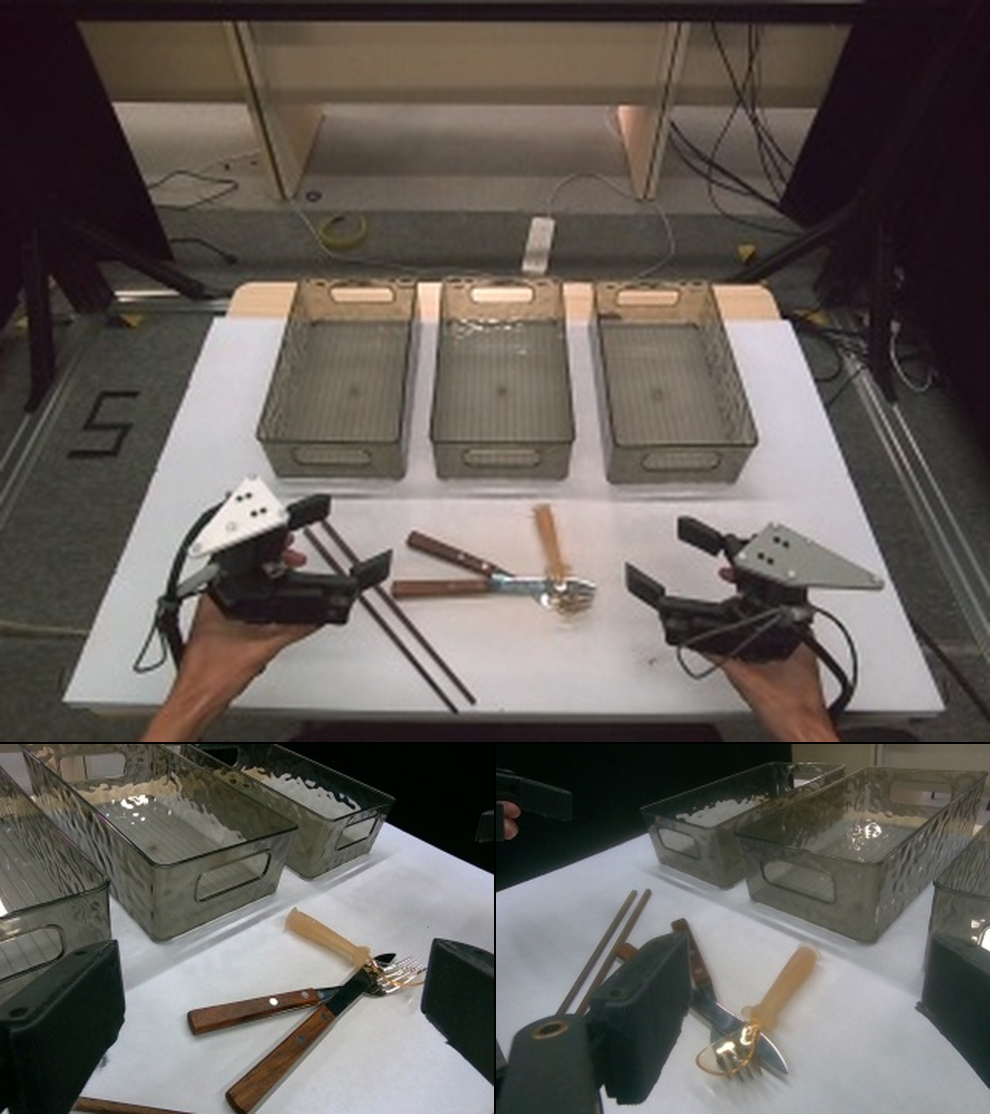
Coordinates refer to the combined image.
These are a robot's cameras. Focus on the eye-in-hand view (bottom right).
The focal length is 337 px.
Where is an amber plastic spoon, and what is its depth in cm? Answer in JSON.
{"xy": [772, 1002], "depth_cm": 23.5}
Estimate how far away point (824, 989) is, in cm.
25.3
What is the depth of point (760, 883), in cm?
33.9
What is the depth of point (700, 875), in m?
0.413
